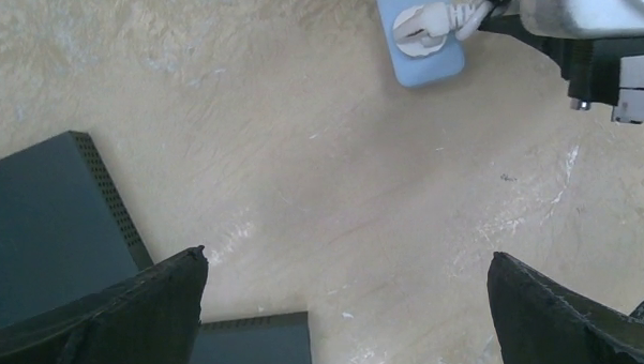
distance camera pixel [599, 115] 313 mm
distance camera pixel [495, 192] 314 mm
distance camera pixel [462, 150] 313 mm
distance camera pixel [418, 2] 275 mm
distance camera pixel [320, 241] 313 mm
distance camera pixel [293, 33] 311 mm
